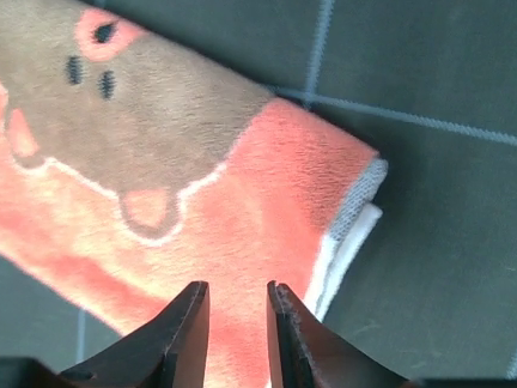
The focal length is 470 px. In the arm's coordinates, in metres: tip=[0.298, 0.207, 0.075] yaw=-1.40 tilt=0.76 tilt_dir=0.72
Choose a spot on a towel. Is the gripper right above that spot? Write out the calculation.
Towel: pixel (119, 164)
Going straight down, the gripper lands at: (283, 261)
Gap right in the image ≈ -0.078 m
Gap up in the image ≈ 0.034 m
Image right, in the arm's axes = (cos(yaw), sin(yaw)) = (cos(-1.40), sin(-1.40)) = (0.170, -0.985)
Image up, in the arm's axes = (-sin(yaw), cos(yaw)) = (0.985, 0.170)
Move = gap right · image right + gap up · image up = -0.078 · (0.170, -0.985) + 0.034 · (0.985, 0.170) = (0.020, 0.083) m
Target = tip + move = (0.298, 0.207) + (0.020, 0.083) = (0.318, 0.290) m
Distance to move = √(0.020² + 0.083²) = 0.085 m
Lined up (within 0.02 m)? 0.085 ≥ 0.02, so no
